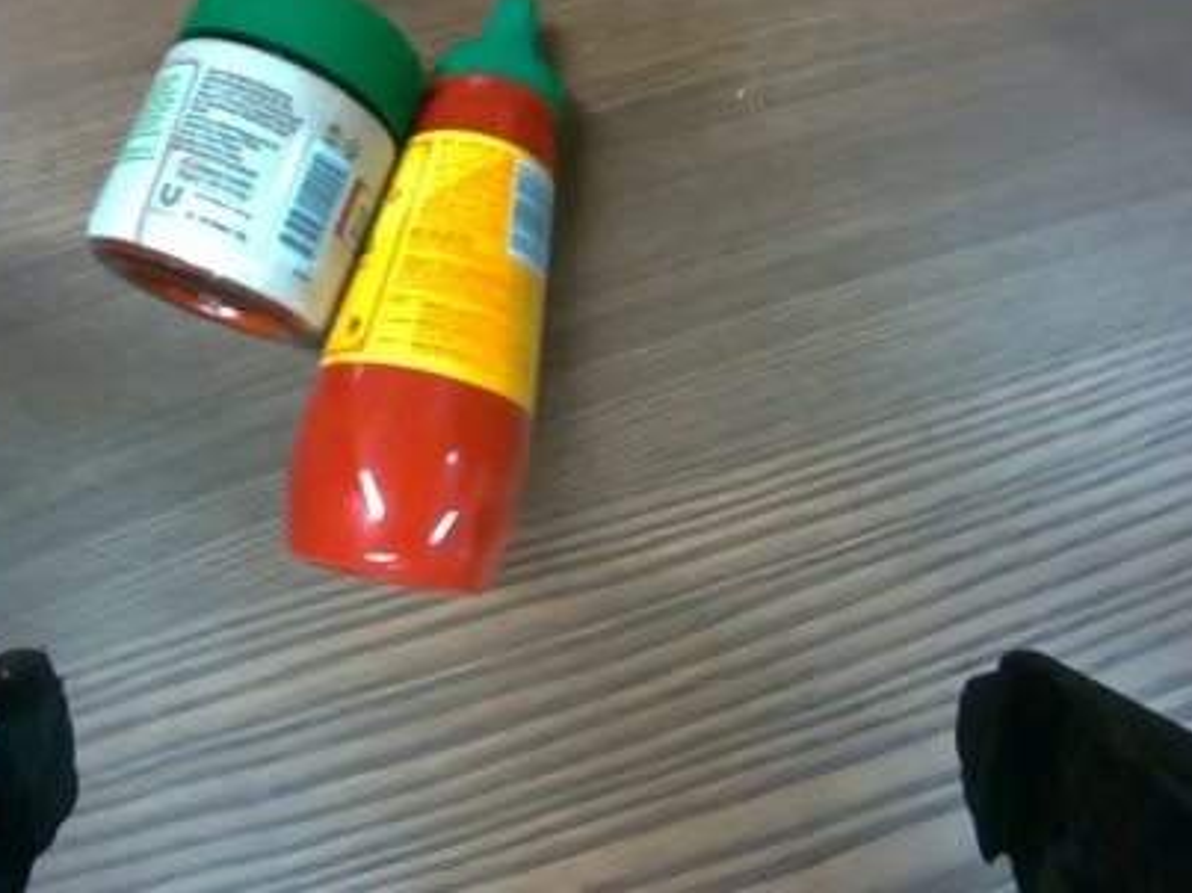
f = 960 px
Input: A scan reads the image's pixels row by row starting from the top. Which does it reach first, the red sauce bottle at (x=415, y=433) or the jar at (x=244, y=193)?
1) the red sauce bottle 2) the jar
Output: 2
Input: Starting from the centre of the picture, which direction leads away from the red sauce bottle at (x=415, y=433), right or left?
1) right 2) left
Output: 1
